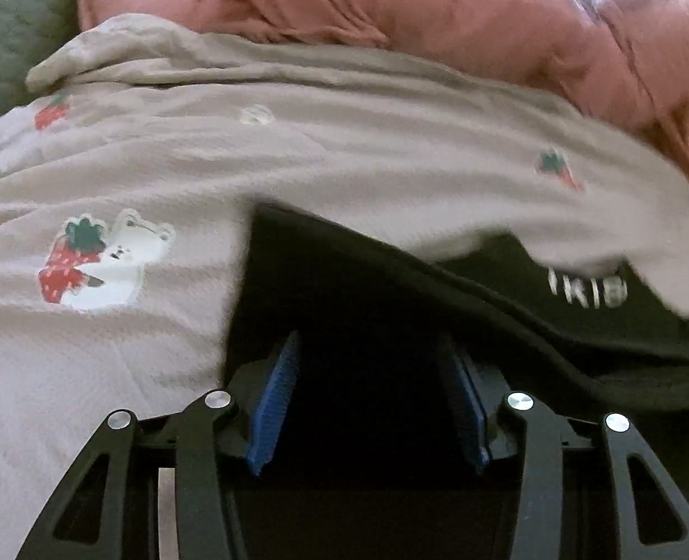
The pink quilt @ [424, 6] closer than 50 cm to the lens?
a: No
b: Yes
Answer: b
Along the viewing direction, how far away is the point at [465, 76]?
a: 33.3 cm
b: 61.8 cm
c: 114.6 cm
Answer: a
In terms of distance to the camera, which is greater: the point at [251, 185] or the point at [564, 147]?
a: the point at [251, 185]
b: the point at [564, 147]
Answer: b
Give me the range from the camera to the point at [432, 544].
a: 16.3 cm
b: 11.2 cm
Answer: b
